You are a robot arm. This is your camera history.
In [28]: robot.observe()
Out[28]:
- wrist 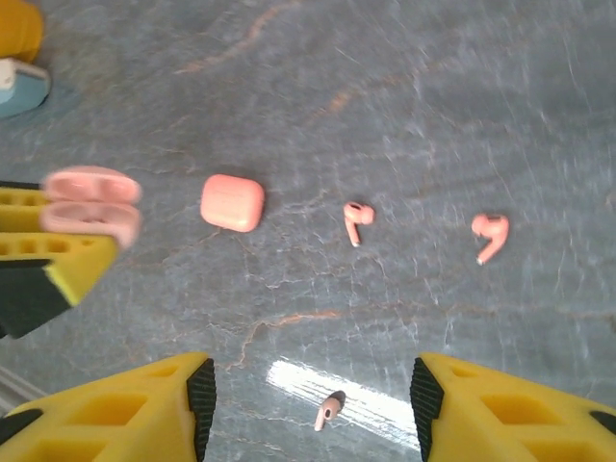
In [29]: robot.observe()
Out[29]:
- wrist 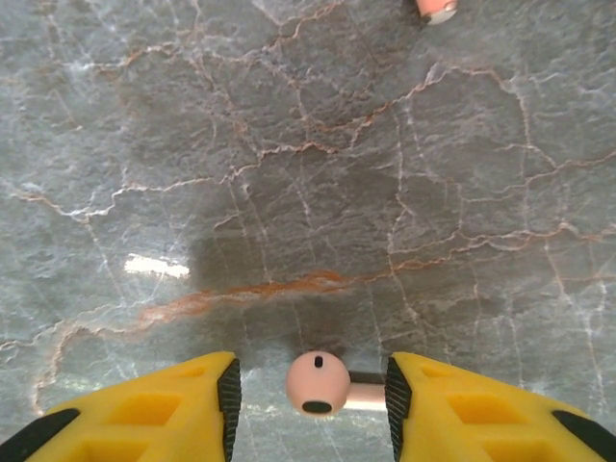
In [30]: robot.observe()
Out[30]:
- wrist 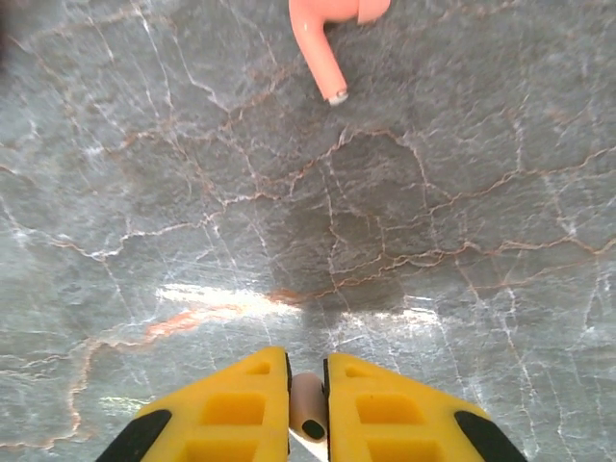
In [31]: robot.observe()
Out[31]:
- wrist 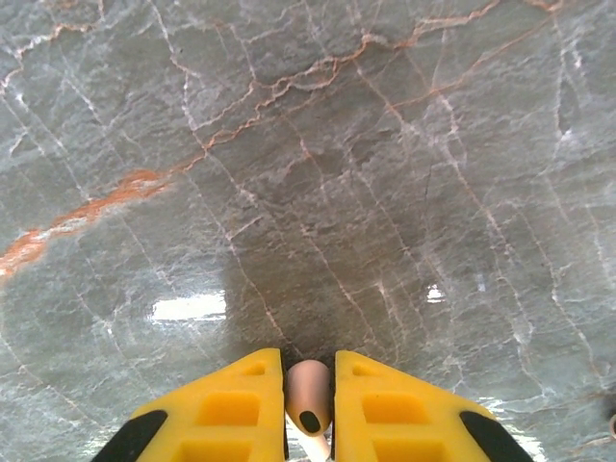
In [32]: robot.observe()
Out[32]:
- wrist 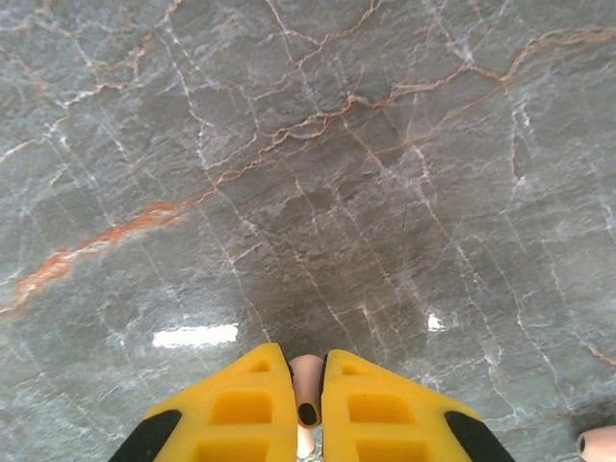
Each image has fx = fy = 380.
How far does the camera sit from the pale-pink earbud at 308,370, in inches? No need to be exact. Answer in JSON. {"estimate_in": 3}
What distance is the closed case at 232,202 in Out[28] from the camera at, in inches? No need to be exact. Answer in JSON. {"estimate_in": 12}
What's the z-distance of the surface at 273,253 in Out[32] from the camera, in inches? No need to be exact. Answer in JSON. {"estimate_in": 4}
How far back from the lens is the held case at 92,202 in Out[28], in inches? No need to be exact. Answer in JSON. {"estimate_in": 8}
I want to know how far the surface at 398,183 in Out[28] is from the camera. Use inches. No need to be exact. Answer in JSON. {"estimate_in": 11}
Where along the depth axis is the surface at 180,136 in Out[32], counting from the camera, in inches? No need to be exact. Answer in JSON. {"estimate_in": 3}
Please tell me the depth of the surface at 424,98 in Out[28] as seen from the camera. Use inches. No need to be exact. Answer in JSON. {"estimate_in": 11}
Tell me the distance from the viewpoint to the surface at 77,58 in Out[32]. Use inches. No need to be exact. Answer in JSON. {"estimate_in": 3}
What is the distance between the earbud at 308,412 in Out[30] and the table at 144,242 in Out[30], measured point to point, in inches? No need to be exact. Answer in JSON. {"estimate_in": 3}
